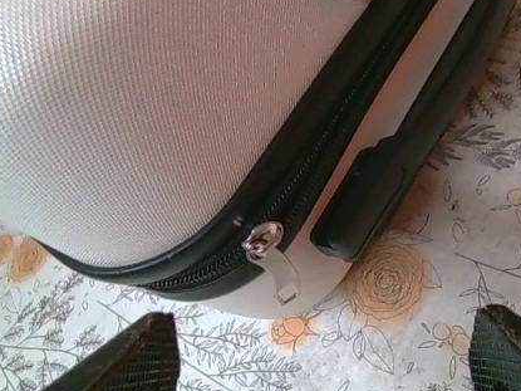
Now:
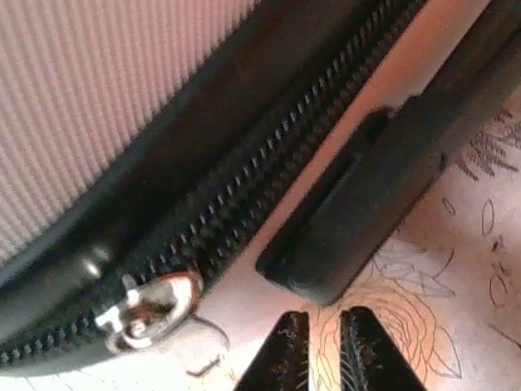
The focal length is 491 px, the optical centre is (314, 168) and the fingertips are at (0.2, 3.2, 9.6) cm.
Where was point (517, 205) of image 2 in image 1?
[464, 180]
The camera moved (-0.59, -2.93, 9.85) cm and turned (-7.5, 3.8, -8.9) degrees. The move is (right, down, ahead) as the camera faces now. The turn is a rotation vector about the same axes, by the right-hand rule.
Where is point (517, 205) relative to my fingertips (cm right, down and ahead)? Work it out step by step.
Match in image 1: (464, 180)
Lens distortion: small
With the camera's turn undone = (464, 180) rotated by (7.5, -3.8, 8.9) degrees = (431, 136)
Shift in x = 431 - 517 = -86 px
Pixels from centre = 431 - 314 = 117 px
Depth = (focal length * move right - pixels from centre * move ahead) / shift = (491 * (-0.59) - 117 * 9.85) / (-86) = (-289.69 - 1152.45) / (-86) = -1442.14 / (-86) = 16.8 cm
Right of the camera = (x - centre x) * depth / focal length = (517 - 314) * 16.8 / 491 = 6.9 cm
Down from the camera = (y - centre y) * depth / focal length = (205 - 168) * 16.8 / 491 = 1.3 cm
Offset = (right, down, depth) - fingertips = (6.9, 1.3, 16.8) - (0.2, 3.2, 9.6) = (6.7, -1.9, 7.2) cm
Between the fingers? no
